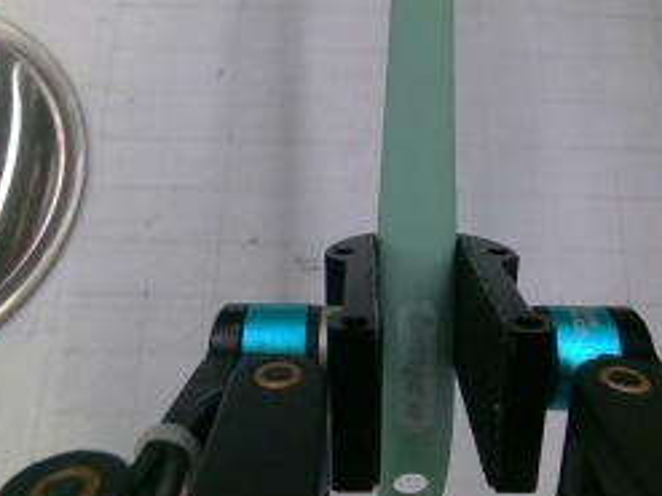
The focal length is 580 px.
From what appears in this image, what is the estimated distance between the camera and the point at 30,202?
20.8cm

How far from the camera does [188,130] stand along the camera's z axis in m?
0.219

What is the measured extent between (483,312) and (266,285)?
0.425 ft

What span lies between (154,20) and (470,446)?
0.648ft

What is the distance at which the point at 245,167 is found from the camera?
8.43 inches

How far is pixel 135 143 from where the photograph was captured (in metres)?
0.218

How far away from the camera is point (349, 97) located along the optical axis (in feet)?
0.726

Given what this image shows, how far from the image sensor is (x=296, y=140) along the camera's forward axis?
21.7 centimetres

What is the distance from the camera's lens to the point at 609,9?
0.754 ft

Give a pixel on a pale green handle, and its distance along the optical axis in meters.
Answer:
(416,205), 0.095 meters

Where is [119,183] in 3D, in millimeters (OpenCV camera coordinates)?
(-76, -23, 214)

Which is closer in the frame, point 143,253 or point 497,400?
point 497,400

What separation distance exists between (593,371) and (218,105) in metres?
0.184

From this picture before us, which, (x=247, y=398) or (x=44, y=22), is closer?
(x=247, y=398)

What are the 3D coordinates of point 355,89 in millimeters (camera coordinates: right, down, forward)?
(9, -60, 222)

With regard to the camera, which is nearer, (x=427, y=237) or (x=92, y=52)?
(x=427, y=237)

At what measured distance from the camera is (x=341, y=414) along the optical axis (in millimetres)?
74

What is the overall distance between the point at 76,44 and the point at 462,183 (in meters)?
0.158
